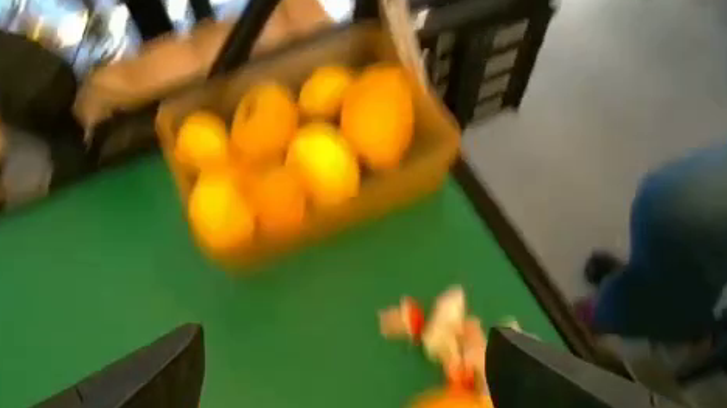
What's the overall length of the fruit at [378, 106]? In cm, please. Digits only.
10.4
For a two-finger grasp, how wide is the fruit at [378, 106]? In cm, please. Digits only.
6.8
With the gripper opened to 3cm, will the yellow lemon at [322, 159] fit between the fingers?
no
